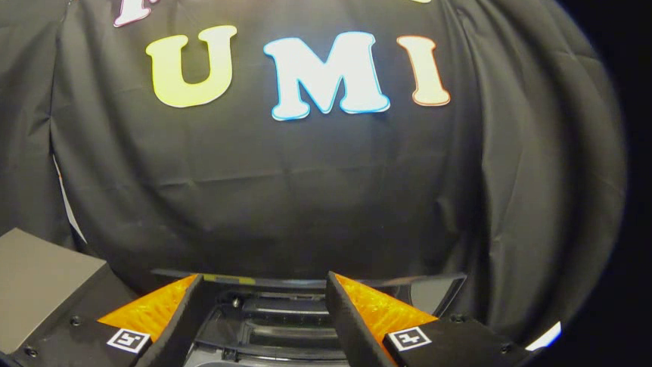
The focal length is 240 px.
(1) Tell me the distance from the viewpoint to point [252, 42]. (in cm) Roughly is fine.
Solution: 60cm.
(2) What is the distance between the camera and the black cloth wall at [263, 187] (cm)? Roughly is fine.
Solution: 71cm.
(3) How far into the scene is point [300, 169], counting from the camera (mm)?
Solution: 715mm.
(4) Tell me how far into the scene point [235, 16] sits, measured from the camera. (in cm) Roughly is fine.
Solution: 57cm.
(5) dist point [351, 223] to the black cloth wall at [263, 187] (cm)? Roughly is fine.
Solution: 31cm.
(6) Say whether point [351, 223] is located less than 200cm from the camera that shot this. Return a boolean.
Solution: True
